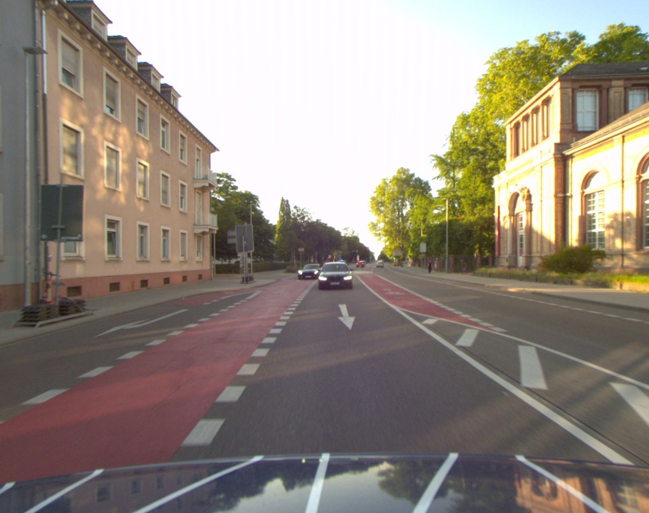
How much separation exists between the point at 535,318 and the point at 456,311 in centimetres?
223

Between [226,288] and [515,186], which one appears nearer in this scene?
[226,288]

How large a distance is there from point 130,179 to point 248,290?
8430mm

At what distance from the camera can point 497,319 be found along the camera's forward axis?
412 inches

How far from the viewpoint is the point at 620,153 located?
24.5 meters

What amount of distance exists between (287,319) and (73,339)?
17.3 ft

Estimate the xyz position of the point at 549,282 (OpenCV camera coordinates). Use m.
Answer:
(13.55, 1.61, 22.72)

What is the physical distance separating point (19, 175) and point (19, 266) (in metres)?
3.02

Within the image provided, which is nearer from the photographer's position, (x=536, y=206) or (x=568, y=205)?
(x=568, y=205)

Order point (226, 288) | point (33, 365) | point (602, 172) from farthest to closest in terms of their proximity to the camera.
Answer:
point (602, 172), point (226, 288), point (33, 365)

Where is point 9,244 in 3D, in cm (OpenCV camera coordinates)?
(-1015, -39, 1226)

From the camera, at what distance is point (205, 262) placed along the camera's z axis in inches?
1202

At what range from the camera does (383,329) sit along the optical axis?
895 centimetres

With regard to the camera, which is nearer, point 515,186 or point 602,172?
point 602,172

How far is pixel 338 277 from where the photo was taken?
21152 mm

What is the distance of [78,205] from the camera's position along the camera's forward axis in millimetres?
10666

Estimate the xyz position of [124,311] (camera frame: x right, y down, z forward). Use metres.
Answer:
(-7.04, 1.96, 13.28)

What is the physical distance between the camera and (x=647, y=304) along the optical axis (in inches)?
509

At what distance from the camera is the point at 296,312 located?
40.4ft

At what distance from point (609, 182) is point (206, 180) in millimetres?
28183

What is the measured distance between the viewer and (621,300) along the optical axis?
14117 mm

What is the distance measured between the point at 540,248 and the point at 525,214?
16.8 ft

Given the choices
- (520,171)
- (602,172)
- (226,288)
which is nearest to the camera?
(226,288)
